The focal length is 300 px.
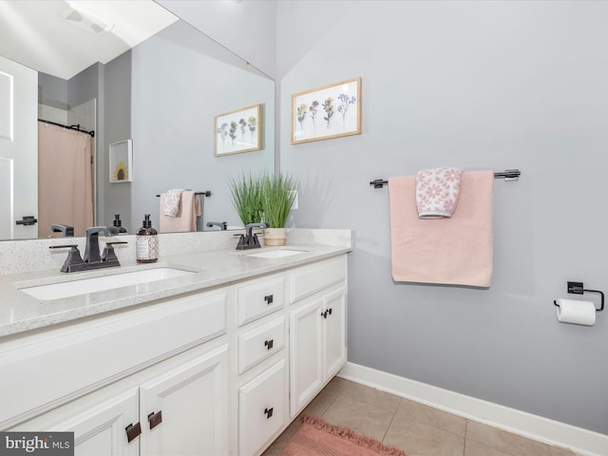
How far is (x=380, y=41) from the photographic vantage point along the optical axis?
5.56 feet

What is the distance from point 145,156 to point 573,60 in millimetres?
1896

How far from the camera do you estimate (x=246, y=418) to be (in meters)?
1.03

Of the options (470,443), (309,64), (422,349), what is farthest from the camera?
(309,64)

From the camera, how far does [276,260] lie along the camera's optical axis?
1.22 meters

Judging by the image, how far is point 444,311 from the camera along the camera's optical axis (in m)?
1.56

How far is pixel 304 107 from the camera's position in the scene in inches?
76.5

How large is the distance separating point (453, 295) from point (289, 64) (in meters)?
1.81

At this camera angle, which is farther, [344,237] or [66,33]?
[344,237]

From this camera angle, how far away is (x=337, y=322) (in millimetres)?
1681

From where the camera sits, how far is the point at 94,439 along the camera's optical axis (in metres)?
0.64

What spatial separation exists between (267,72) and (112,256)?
160 cm

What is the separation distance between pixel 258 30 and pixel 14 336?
2.11m

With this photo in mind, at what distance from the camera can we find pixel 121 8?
1.23 meters

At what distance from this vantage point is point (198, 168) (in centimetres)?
157

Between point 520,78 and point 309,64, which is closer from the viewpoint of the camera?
point 520,78

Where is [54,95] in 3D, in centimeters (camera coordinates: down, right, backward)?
(-46, -87, -103)

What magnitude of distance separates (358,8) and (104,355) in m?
2.08

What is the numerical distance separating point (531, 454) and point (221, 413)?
1.33 metres

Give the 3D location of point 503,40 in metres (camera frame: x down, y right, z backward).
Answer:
(-0.88, 0.94, -1.39)

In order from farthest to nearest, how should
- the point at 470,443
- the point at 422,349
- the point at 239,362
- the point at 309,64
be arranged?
the point at 309,64
the point at 422,349
the point at 470,443
the point at 239,362

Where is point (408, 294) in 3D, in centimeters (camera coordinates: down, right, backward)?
(37, 58, -165)

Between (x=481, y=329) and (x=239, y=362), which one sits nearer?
(x=239, y=362)
